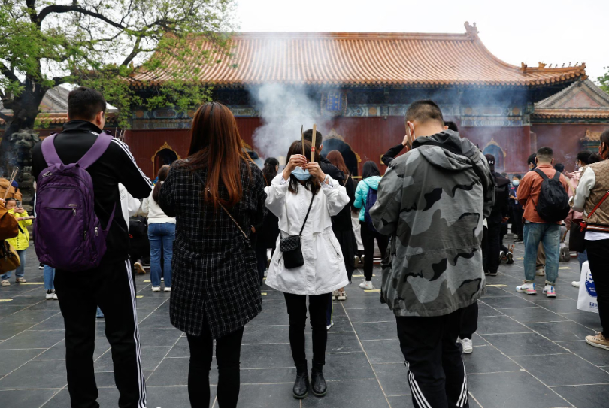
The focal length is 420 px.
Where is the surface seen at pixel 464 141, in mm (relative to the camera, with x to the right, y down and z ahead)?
(776, -305, 2027)

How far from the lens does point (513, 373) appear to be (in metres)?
3.07

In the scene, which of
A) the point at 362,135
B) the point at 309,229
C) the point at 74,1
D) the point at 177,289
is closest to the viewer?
the point at 177,289

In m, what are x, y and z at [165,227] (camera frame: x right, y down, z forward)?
(-1.86, 0.31, 5.59)

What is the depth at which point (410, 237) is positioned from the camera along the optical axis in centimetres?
192

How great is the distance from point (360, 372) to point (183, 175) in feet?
6.62

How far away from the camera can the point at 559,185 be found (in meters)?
4.91

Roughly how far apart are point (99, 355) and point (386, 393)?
7.85 ft

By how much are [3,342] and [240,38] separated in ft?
51.4

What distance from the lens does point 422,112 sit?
212 centimetres

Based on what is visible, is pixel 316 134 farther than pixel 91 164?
Yes

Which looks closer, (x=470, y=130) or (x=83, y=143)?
(x=83, y=143)

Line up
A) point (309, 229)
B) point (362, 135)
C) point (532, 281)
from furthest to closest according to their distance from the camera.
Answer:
1. point (362, 135)
2. point (532, 281)
3. point (309, 229)

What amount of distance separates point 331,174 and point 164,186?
6.50 ft

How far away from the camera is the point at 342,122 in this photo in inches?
564

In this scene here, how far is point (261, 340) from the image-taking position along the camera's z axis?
3.85m

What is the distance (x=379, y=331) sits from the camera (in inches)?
159

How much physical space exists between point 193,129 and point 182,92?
11.8 metres

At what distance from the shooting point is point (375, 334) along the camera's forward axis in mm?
3924

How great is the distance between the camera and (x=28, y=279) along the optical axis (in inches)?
276

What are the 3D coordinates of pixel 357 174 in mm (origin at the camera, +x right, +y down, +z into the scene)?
(1863, -1044, 14672)

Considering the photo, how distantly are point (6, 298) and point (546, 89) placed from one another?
604 inches

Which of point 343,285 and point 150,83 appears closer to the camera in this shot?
point 343,285
